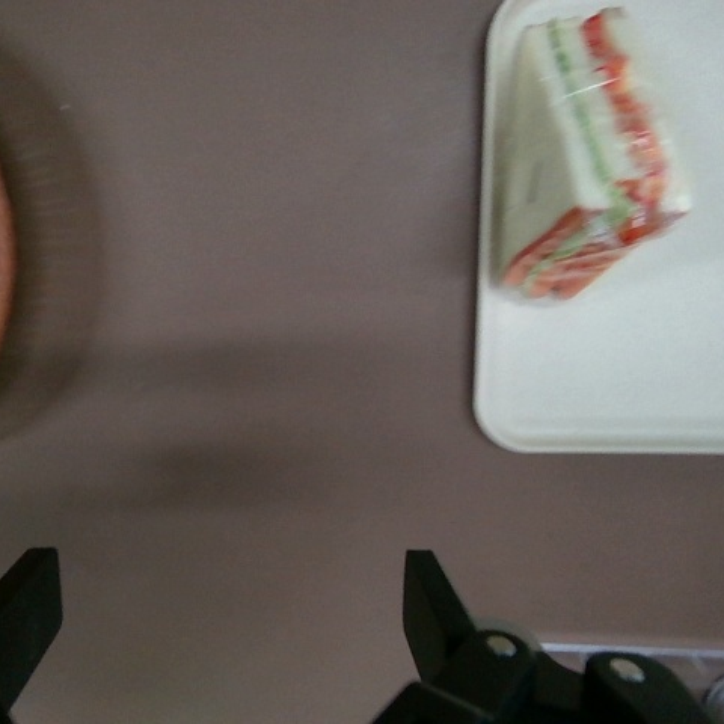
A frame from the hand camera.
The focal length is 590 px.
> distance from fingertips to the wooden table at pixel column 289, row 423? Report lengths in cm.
The camera can't see the wooden table from here.
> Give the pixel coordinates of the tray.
column 638, row 379
